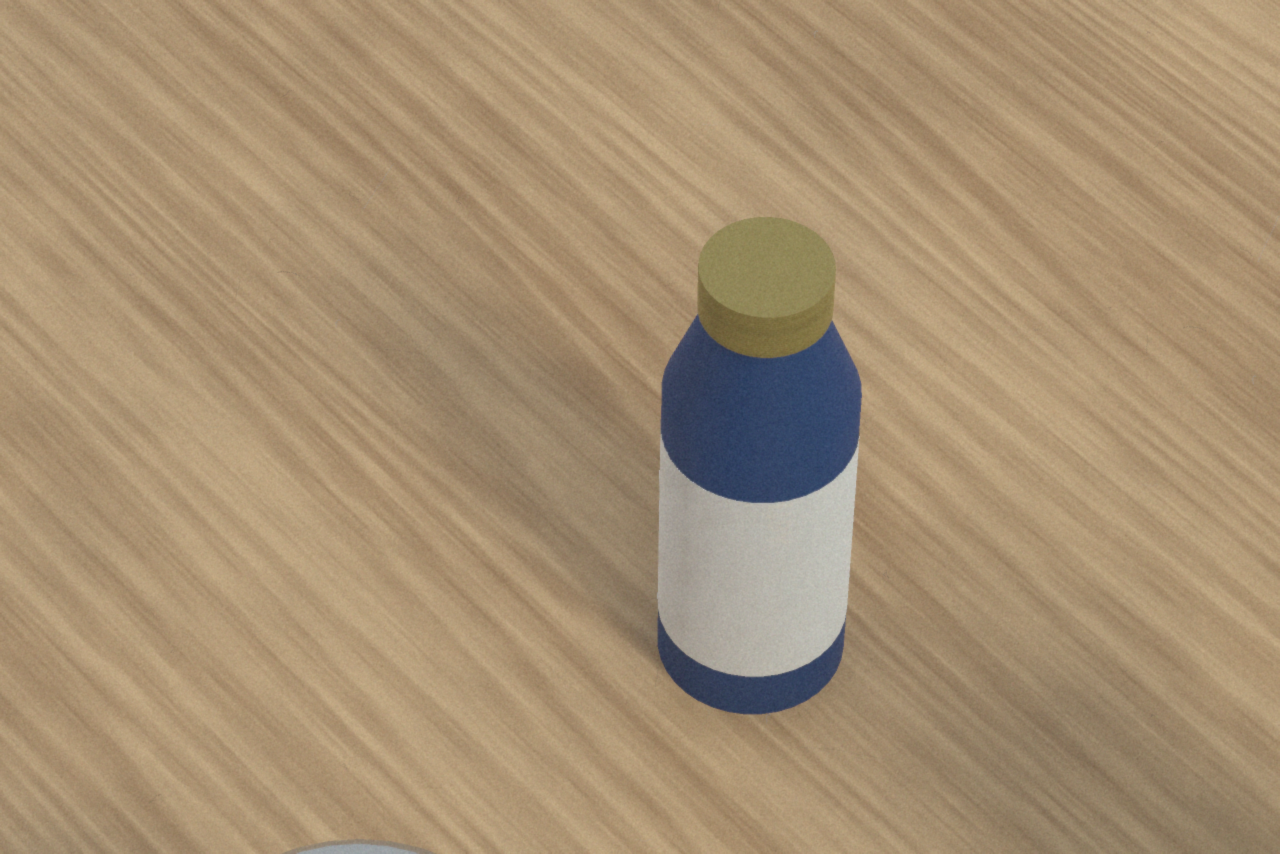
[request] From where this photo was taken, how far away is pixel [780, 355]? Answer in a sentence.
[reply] The distance from the camera to pixel [780, 355] is 897 mm.
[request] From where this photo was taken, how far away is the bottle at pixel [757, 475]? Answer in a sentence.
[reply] The distance from the camera to the bottle at pixel [757, 475] is 915 mm.
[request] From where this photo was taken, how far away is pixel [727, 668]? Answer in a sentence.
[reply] The distance from the camera to pixel [727, 668] is 969 mm.
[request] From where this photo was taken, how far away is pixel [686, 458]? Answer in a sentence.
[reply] The distance from the camera to pixel [686, 458] is 922 mm.
